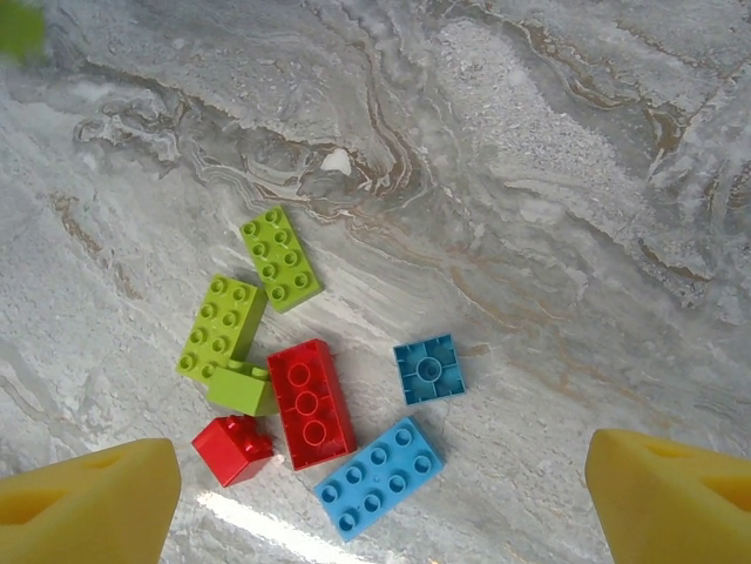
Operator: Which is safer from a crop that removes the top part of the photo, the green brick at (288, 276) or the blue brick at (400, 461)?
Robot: the blue brick
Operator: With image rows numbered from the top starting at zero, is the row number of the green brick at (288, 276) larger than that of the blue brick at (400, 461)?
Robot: no
